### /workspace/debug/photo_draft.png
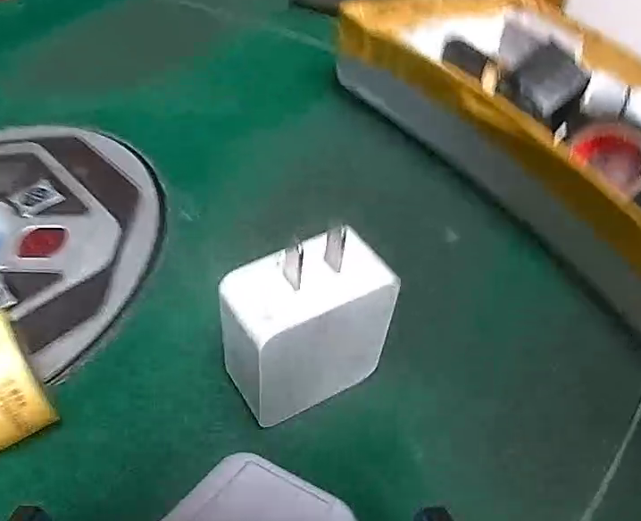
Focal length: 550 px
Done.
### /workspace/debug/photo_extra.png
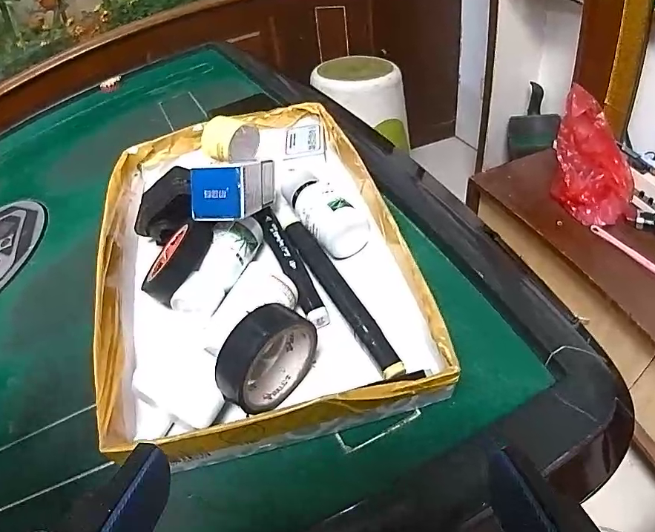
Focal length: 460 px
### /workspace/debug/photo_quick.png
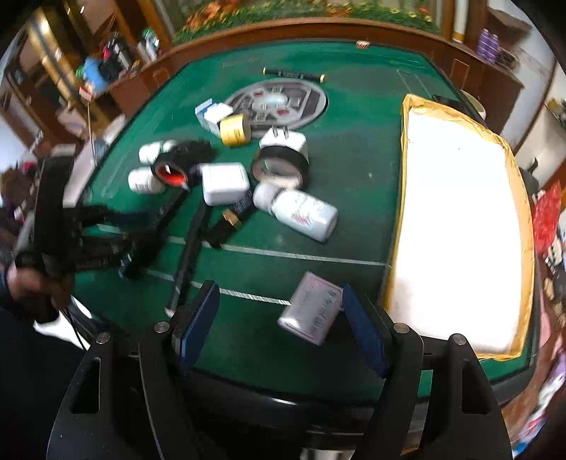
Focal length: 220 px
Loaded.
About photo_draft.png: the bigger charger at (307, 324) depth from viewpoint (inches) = 5.4
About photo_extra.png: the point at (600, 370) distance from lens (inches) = 9.1
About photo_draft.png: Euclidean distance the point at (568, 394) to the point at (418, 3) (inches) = 8.9
